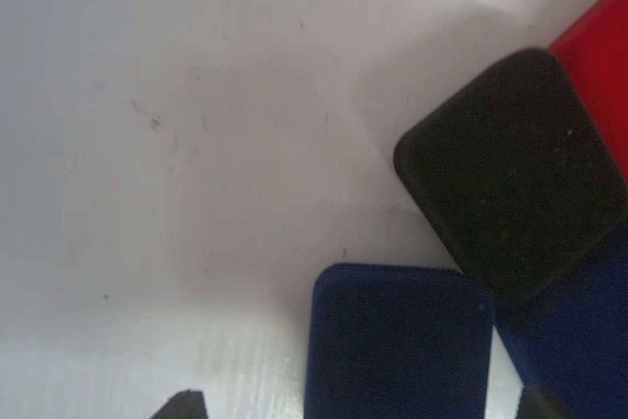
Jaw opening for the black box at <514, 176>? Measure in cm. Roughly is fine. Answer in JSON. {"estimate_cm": 6}
